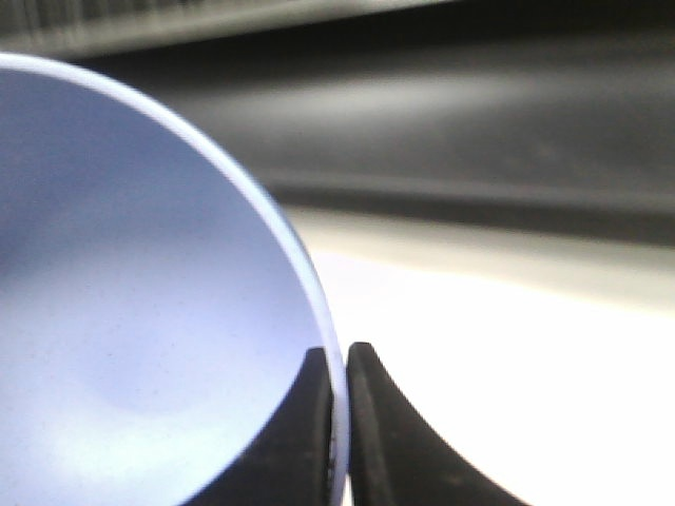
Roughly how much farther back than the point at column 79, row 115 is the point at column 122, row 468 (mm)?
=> Roughly 33 millimetres.
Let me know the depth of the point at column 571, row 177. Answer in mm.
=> 270 millimetres or so.
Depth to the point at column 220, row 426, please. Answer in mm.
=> Its depth is about 147 millimetres.
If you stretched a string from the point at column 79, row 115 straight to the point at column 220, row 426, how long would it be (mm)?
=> That's roughly 90 millimetres.
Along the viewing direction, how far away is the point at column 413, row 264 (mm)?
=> Roughly 383 millimetres from the viewpoint.
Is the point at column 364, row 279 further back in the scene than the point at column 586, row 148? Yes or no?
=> Yes
